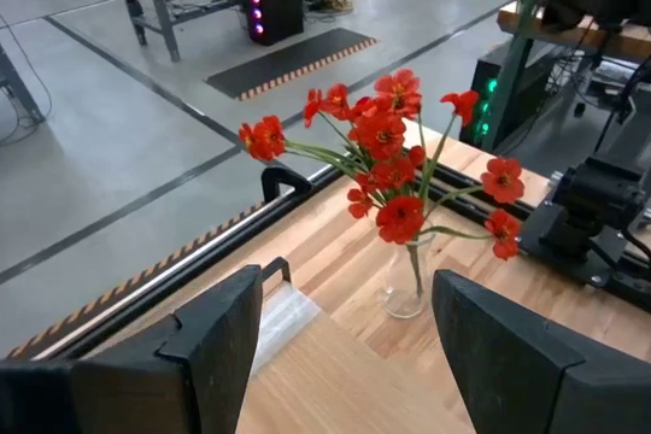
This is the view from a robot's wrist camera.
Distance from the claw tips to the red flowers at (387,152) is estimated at 20.8 centimetres.
